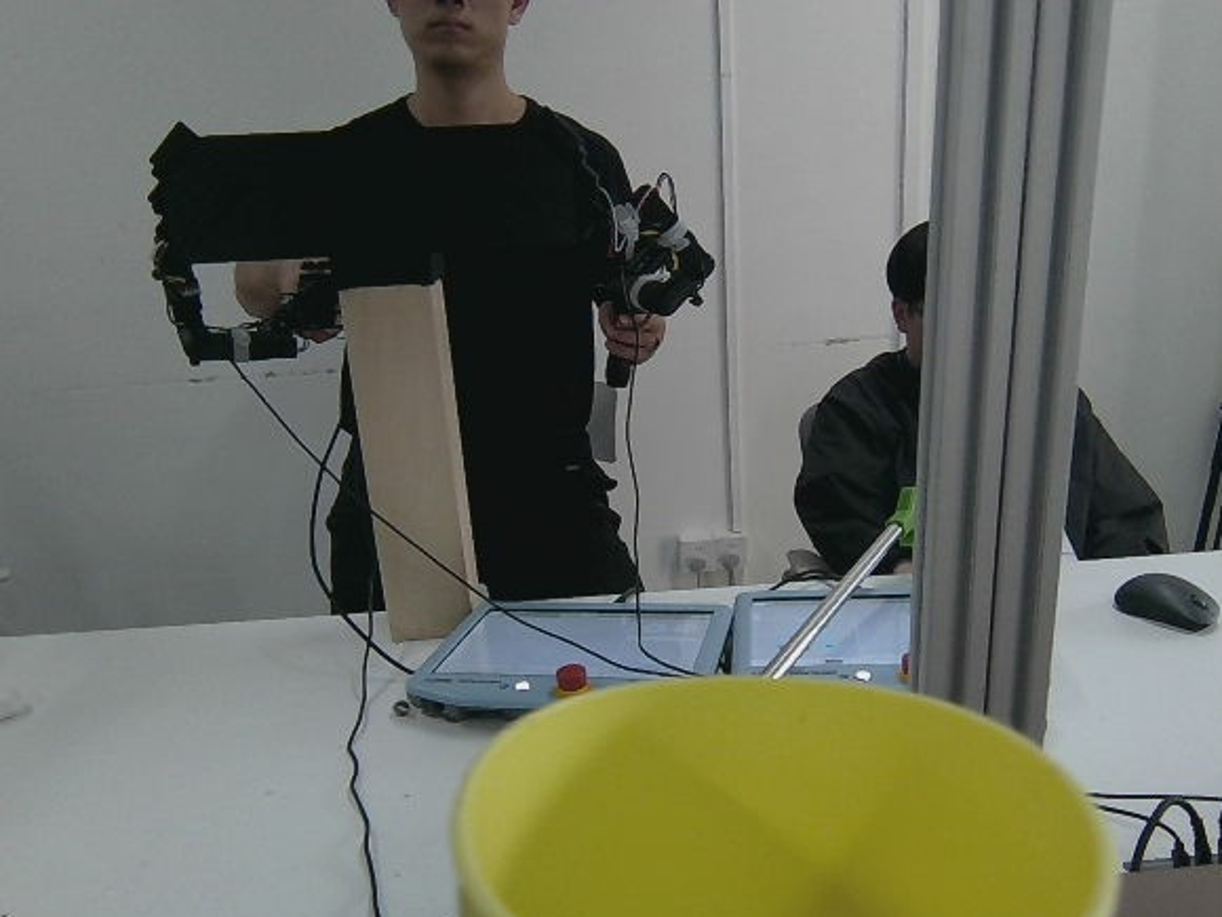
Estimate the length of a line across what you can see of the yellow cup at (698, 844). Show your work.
Physical size ≈ 6.7 cm
Edge pixels: (456, 844), (1111, 844)
Apparent size = 1111 − 456 = 655 px
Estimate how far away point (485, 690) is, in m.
0.937
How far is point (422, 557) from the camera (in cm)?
110.1
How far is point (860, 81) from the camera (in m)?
2.256
